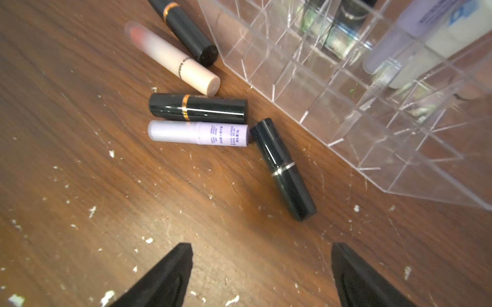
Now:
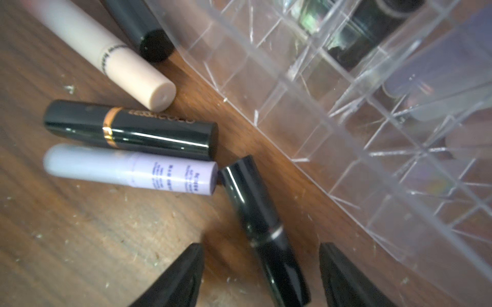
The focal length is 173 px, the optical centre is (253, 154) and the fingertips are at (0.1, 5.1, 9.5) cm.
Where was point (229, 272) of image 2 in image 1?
[260, 202]
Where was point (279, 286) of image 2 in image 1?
[292, 199]
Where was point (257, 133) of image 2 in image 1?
[274, 107]
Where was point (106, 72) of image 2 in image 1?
[180, 74]
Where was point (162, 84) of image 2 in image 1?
[213, 78]
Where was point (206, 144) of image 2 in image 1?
[242, 113]
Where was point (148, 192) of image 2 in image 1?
[204, 150]
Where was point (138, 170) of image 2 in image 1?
[202, 131]
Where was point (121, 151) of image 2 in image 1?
[190, 122]
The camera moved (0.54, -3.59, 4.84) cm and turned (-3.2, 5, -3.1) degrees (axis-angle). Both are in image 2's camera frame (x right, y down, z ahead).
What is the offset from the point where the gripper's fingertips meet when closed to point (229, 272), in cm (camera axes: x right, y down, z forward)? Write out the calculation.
Match in image 1: (260, 202)
Lens distortion: small
With the camera's turn undone = (260, 202) rotated by (3.2, -5, 3.1) degrees = (243, 192)
Shift in y = 192 - 272 = -80 px
Pixels from centre = 192 - 154 = 38 px
Depth = (focal length · move down - pixels from centre · move ahead) / shift = (173 · (-3.59) - 38 · 4.84) / (-80) = (-621.07 - 183.92) / (-80) = -804.99 / (-80) = 10.1 cm
Right of the camera ≈ -1.4 cm
Down from the camera ≈ 6.5 cm
Offset = (right, down, depth) - fingertips = (-1.4, 6.5, 10.1) - (0.1, 5.1, 9.5) = (-1.5, 1.4, 0.6) cm
If I closed now, would that point be between the fingertips? maybe
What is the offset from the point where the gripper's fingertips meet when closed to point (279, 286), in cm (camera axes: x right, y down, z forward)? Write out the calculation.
Match in image 1: (292, 199)
Lens distortion: small
With the camera's turn undone = (292, 199) rotated by (3.2, -5, 3.1) degrees = (274, 190)
Shift in y = 190 - 286 = -96 px
Pixels from centre = 190 - 154 = 36 px
Depth = (focal length · move down - pixels from centre · move ahead) / shift = (173 · (-3.59) - 36 · 4.84) / (-96) = (-621.07 - 174.24) / (-96) = -795.31 / (-96) = 8.3 cm
Right of the camera ≈ 1.2 cm
Down from the camera ≈ 6.0 cm
Offset = (right, down, depth) - fingertips = (1.2, 6.0, 8.3) - (0.1, 5.1, 9.5) = (1.1, 0.9, -1.2) cm
If I closed now, would that point be between the fingertips? yes
